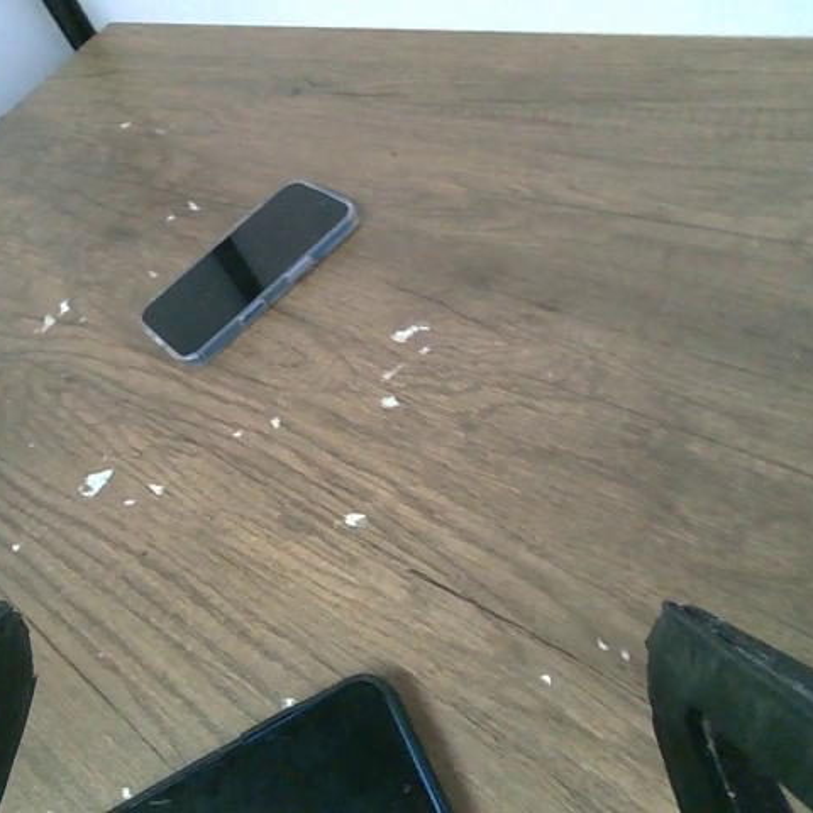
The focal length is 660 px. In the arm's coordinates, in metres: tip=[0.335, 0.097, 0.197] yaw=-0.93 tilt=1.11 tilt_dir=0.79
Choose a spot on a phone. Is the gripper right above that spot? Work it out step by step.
Phone: pixel (304, 221)
Spot straight below the gripper: (485, 798)
Gap right in the picture ≈ -0.072 m
Gap up in the picture ≈ 0.330 m
Picture right, in the arm's axes = (cos(yaw), sin(yaw)) = (cos(-0.93), sin(-0.93)) = (0.598, -0.802)
Picture up, in the arm's axes = (-sin(yaw), cos(yaw)) = (0.802, 0.598)
Move = gap right * picture right + gap up * picture up = -0.072 * (0.598, -0.802) + 0.330 * (0.802, 0.598) = (0.222, 0.255) m
New position = tip + move = (0.335, 0.097) + (0.222, 0.255) = (0.557, 0.352) m
Length of the move = sqrt(0.222^2 + 0.255^2) = 0.338 m
Lined up (within 0.02 m)? 0.338 >= 0.02, so no
